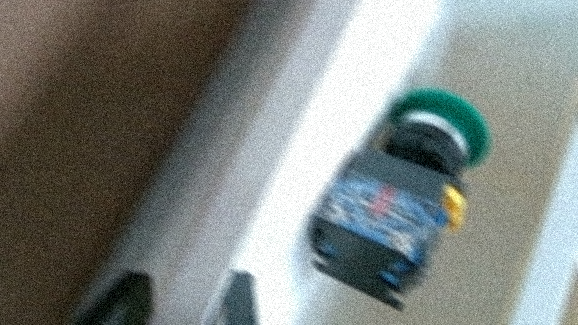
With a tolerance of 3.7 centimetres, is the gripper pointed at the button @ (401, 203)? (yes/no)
No.

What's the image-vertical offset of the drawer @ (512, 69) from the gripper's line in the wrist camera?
5.7 centimetres up.

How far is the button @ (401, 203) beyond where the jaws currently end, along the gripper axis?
~4.0 centimetres.

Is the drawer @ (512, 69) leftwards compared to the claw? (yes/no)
No.

